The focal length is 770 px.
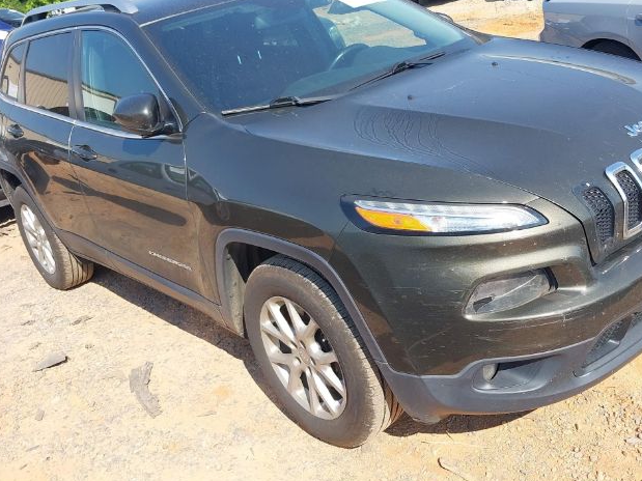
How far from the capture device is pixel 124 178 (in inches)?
149

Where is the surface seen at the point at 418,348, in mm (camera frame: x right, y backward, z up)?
(330, -2615, -366)

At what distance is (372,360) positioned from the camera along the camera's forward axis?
2.83 meters

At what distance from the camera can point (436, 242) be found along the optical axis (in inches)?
97.7

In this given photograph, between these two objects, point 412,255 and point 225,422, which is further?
point 225,422

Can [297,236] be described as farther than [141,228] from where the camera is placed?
No

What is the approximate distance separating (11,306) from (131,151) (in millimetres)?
2493

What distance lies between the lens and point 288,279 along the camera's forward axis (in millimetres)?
2956

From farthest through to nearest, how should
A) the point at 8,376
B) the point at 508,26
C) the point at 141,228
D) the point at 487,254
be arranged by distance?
1. the point at 508,26
2. the point at 8,376
3. the point at 141,228
4. the point at 487,254

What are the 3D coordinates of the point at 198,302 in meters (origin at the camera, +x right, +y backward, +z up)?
(-0.58, -3.71, -0.29)

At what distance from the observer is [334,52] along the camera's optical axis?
3.78 m

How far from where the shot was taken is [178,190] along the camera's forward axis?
3.40 meters

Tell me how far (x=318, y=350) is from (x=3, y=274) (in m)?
4.18

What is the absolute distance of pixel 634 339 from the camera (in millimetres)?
2748

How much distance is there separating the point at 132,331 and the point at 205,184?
6.20 ft

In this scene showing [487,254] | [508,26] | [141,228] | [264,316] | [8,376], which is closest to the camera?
[487,254]

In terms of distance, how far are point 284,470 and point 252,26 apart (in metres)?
2.09

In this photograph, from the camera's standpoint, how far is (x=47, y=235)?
17.6 feet

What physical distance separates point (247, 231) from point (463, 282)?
964mm

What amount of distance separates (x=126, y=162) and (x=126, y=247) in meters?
0.59

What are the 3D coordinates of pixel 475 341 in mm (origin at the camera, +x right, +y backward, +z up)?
(507, -2526, -332)

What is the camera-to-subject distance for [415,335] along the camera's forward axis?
102 inches
